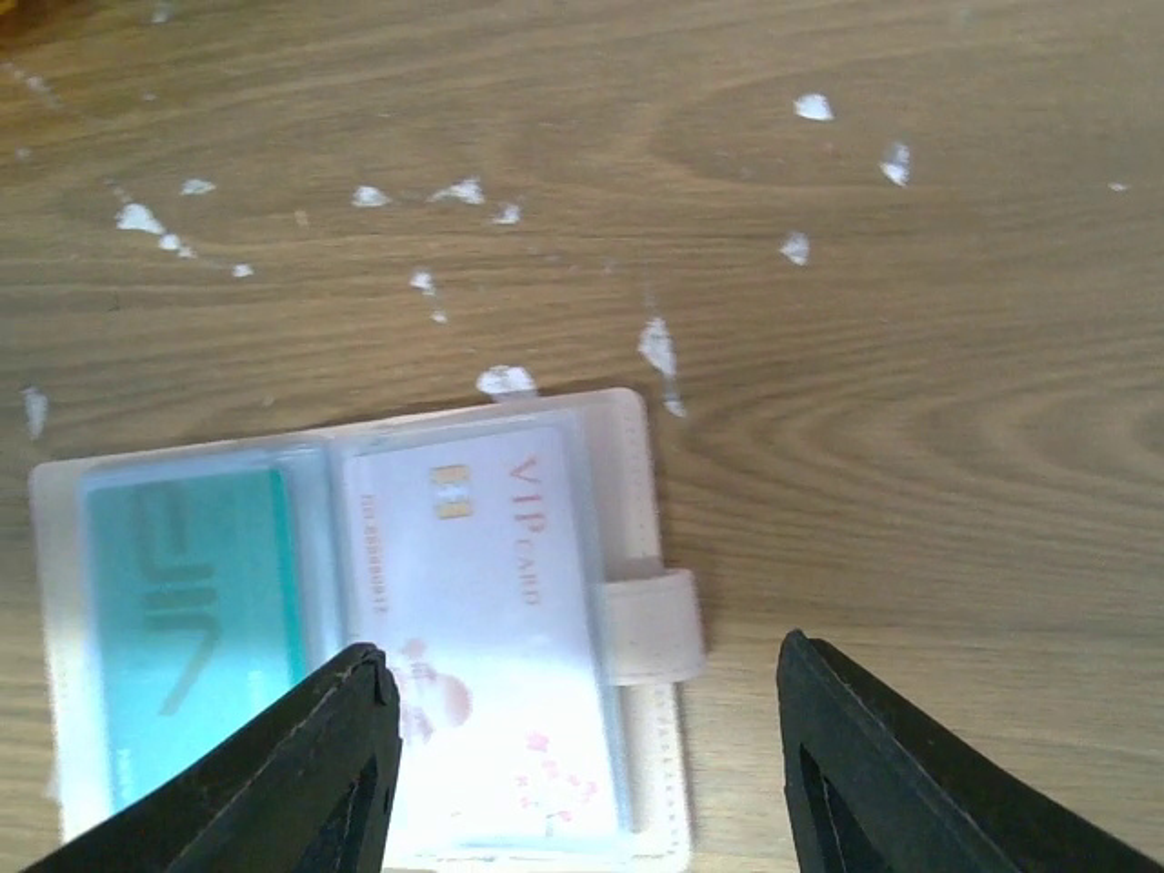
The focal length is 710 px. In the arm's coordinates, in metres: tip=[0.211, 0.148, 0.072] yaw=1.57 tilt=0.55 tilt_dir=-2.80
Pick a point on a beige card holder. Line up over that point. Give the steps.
Beige card holder: pixel (652, 635)
Spot straight below the gripper: (639, 614)
Error right in the picture ≈ 0.002 m
Error up in the picture ≈ -0.005 m
Picture right, in the arm's axes = (cos(yaw), sin(yaw)) = (cos(1.57), sin(1.57)) = (0.001, 1.000)
Picture up, in the arm's axes = (-sin(yaw), cos(yaw)) = (-1.000, 0.001)
Move = error right × picture right + error up × picture up = 0.002 × (0.001, 1.000) + (-0.005) × (-1.000, 0.001) = (0.005, 0.002) m
Goal = tip + move = (0.211, 0.148) + (0.005, 0.002) = (0.216, 0.150) m
Length of the move = √(0.005² + 0.002²) = 0.005 m
Lined up already (within 0.02 m)? 0.005 < 0.02, so yes
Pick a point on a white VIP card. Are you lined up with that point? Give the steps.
White VIP card: pixel (470, 577)
Spot straight below the gripper: (639, 614)
Error right in the picture ≈ -0.037 m
Error up in the picture ≈ 0.006 m
Picture right, in the arm's axes = (cos(yaw), sin(yaw)) = (cos(1.57), sin(1.57)) = (0.001, 1.000)
Picture up, in the arm's axes = (-sin(yaw), cos(yaw)) = (-1.000, 0.001)
Move = error right × picture right + error up × picture up = -0.037 × (0.001, 1.000) + 0.006 × (-1.000, 0.001) = (-0.006, -0.037) m
Goal = tip + move = (0.211, 0.148) + (-0.006, -0.037) = (0.205, 0.111) m
Length of the move = √((-0.006)² + (-0.037)²) = 0.037 m
Lined up (within 0.02 m)? 0.037 ≥ 0.02, so no
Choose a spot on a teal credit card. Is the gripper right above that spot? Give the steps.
Teal credit card: pixel (191, 553)
Spot straight below the gripper: (639, 614)
Error right in the picture ≈ -0.107 m
Error up in the picture ≈ 0.011 m
Picture right, in the arm's axes = (cos(yaw), sin(yaw)) = (cos(1.57), sin(1.57)) = (0.001, 1.000)
Picture up, in the arm's axes = (-sin(yaw), cos(yaw)) = (-1.000, 0.001)
Move = error right × picture right + error up × picture up = -0.107 × (0.001, 1.000) + 0.011 × (-1.000, 0.001) = (-0.011, -0.107) m
Goal = tip + move = (0.211, 0.148) + (-0.011, -0.107) = (0.200, 0.041) m
Length of the move = √((-0.011)² + (-0.107)²) = 0.108 m
Lined up (within 0.02 m)? 0.108 ≥ 0.02, so no
